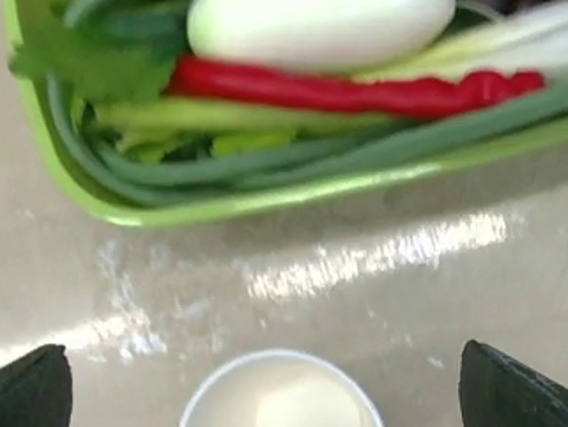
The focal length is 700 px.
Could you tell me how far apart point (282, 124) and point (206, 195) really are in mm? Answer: 53 millimeters.
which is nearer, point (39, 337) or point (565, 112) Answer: Point (565, 112).
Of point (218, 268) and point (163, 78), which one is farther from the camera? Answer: Point (218, 268).
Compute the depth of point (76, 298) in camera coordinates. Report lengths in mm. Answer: 417 millimeters.
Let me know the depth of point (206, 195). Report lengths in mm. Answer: 356 millimeters.
